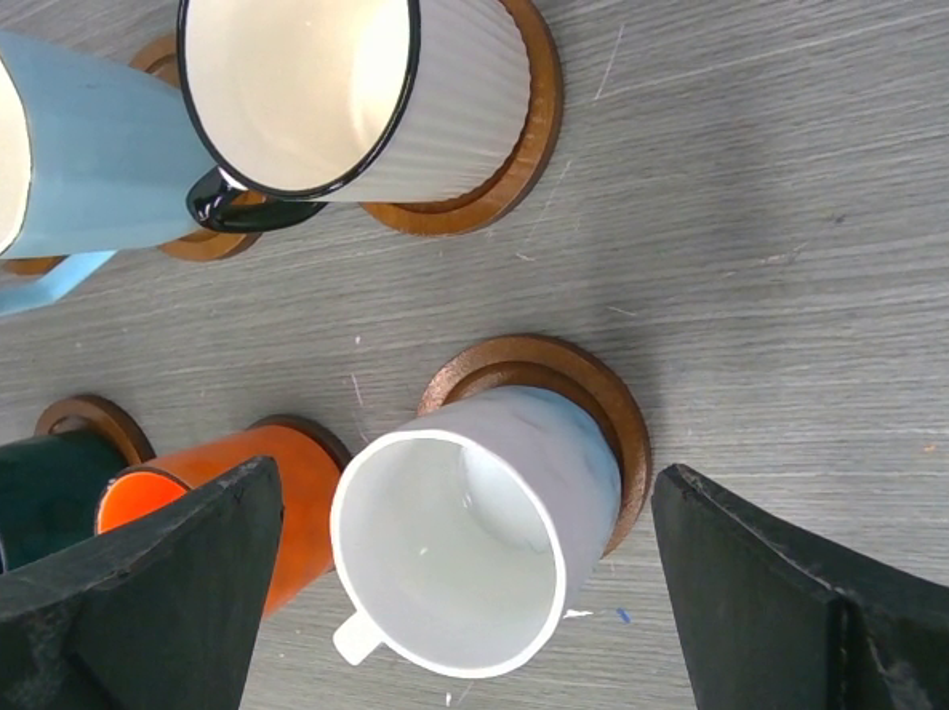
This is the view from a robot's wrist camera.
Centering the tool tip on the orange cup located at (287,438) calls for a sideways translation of 9cm to the left.
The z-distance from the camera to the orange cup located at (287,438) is 34cm.
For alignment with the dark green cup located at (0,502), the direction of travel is left.
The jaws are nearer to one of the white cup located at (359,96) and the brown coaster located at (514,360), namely the brown coaster.
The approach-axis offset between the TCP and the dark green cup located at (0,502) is 10cm.
